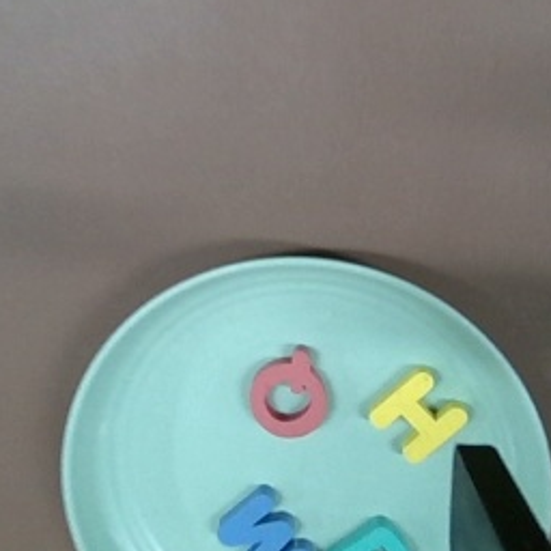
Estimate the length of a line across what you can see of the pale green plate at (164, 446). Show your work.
Physical size ≈ 19.7 cm
Opposite edges: (63, 467), (549, 467)
Size in pixels = 549 - 63 = 486 px
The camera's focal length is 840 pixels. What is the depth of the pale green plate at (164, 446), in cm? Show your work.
Distance from the camera = focal length * physical size / size in pixels = 840 * 19.7 / 486 = 34.0 cm
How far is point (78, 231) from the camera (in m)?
0.359
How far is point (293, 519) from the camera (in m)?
0.362
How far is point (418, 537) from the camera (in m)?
0.356
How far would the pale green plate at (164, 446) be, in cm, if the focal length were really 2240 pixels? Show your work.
Distance from the camera = focal length * physical size / size in pixels = 2240 * 19.7 / 486 = 90.8 cm
